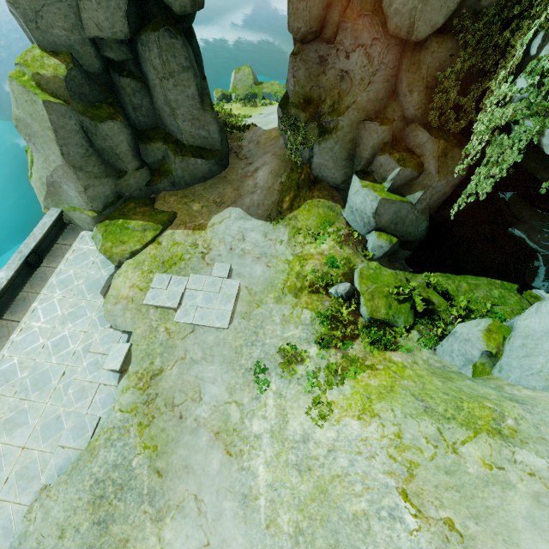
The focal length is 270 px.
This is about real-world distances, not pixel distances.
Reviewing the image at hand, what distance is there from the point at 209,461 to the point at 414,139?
13.6 m

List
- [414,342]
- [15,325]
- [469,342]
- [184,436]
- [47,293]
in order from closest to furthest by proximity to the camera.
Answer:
[469,342] < [184,436] < [414,342] < [15,325] < [47,293]

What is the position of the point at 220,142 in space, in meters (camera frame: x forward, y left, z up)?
(16.31, 3.19, 7.82)

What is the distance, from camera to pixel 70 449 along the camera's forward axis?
9883 millimetres

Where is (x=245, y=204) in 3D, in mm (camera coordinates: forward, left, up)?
(15031, 1574, 3828)

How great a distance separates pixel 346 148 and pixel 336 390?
9759 millimetres

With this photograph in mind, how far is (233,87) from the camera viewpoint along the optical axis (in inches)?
1167

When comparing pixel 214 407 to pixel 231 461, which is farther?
pixel 214 407

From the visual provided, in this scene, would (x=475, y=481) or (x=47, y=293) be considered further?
(x=47, y=293)

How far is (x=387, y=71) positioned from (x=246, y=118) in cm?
1353

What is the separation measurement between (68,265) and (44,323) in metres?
3.20

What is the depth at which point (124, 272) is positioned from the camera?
13352mm

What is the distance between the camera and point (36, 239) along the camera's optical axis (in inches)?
553

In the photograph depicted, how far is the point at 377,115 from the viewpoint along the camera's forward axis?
36.3 feet

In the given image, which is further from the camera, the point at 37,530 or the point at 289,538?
the point at 37,530

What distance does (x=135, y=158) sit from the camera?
14945mm

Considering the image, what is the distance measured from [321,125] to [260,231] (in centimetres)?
568

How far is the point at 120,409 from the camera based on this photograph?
10273 millimetres

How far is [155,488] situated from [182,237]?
10.5 meters

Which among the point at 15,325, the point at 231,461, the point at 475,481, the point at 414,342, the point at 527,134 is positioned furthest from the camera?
the point at 15,325

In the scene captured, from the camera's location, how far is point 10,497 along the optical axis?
932cm

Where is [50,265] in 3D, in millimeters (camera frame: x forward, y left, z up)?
(14258, 11651, 468)

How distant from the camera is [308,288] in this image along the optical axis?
39.3 ft
